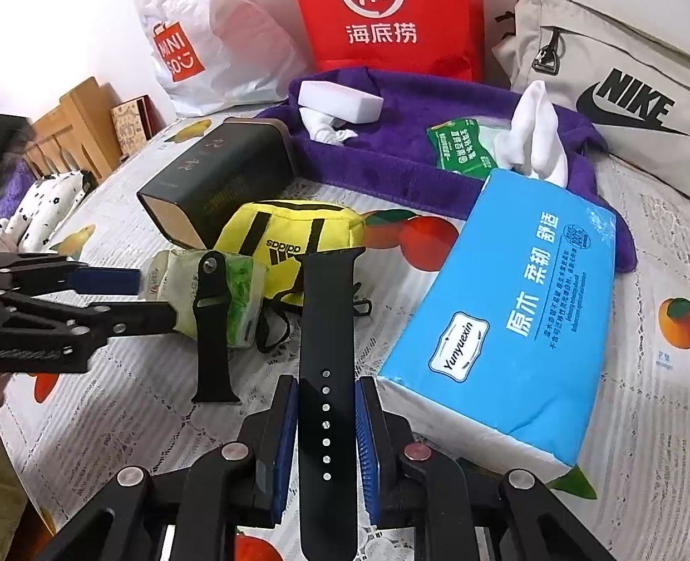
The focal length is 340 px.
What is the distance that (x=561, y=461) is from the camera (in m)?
0.093

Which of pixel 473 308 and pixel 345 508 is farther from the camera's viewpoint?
pixel 473 308

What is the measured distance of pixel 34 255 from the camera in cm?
16.7

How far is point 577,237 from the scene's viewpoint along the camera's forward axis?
0.146m

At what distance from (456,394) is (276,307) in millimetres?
132

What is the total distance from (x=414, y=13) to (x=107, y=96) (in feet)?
2.924

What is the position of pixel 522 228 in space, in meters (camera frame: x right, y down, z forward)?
(0.090, -0.027, 0.156)

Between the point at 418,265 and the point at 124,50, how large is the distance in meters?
0.925

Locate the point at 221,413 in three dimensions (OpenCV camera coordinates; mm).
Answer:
(-71, 76, 178)

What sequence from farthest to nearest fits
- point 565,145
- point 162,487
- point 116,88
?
point 116,88, point 565,145, point 162,487

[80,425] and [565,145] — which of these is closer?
[80,425]

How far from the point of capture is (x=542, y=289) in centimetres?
13.2

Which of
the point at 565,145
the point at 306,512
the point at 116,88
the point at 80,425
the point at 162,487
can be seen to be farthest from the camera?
the point at 116,88

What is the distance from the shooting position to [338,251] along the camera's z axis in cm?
15.3

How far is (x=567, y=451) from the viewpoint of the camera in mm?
94

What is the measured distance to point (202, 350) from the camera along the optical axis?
0.614 feet

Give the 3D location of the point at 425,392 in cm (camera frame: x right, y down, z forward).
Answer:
(3.0, 4.0, 11.7)

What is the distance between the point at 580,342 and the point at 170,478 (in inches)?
5.85

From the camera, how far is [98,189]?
41.6 cm

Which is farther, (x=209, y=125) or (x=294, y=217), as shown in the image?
(x=209, y=125)

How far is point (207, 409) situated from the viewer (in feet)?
0.594

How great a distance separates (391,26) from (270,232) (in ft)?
1.069

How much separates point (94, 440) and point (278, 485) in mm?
200
